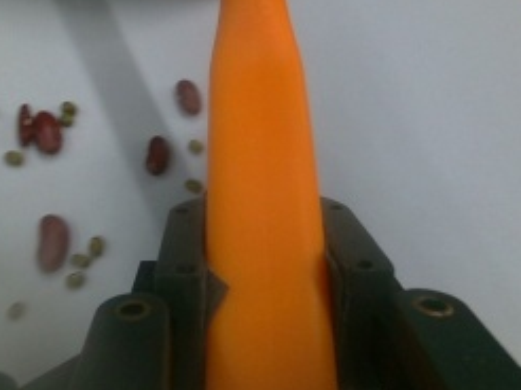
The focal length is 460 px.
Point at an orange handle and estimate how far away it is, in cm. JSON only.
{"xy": [270, 350], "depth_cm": 7.4}
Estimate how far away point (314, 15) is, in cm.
21.3
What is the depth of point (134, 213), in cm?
15.0
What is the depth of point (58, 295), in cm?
13.3
